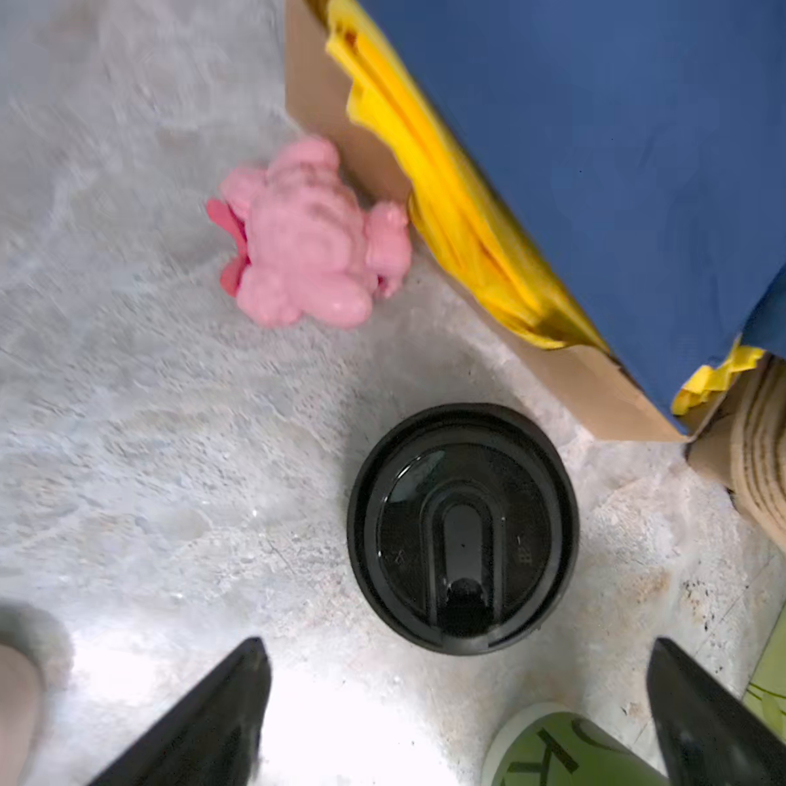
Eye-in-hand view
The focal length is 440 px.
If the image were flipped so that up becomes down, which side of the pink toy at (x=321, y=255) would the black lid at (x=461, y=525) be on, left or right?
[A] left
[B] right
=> B
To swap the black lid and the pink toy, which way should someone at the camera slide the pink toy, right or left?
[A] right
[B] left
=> A
